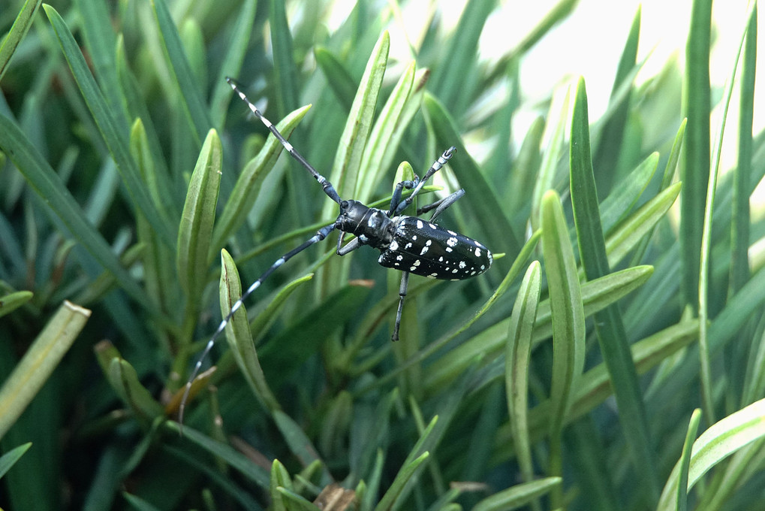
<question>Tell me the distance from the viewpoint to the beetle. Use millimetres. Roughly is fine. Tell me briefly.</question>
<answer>Roughly 135 millimetres.</answer>
